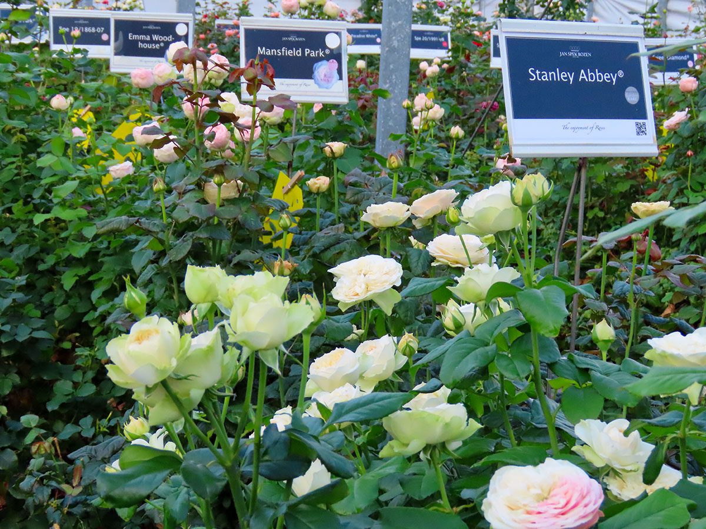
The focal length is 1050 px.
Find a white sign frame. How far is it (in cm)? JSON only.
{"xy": [537, 127], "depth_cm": 205.4}
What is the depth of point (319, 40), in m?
2.795
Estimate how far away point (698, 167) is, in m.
3.317
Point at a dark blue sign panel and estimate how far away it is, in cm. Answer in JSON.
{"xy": [575, 79], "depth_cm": 208.3}
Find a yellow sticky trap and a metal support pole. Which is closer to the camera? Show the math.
Yellow sticky trap: at (293, 206), depth ≈ 262.8 cm
Metal support pole: at (579, 251), depth ≈ 202.4 cm
Compare the depths: 202.4 < 262.8
Closer to the camera: metal support pole
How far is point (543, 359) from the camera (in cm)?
142.7
